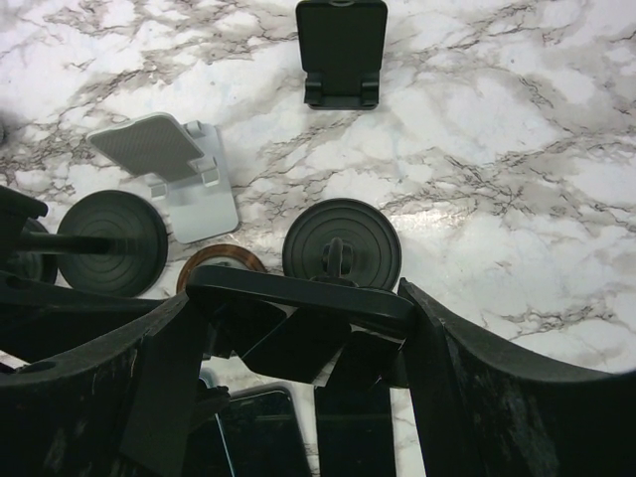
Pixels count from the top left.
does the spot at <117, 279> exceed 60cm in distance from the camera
No.

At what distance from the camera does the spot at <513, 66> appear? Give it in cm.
Roughly 37.3cm.

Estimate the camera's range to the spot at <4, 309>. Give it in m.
Roughly 0.154m.

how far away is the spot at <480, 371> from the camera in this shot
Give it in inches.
Roughly 2.8in.

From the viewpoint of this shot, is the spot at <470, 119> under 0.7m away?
Yes.

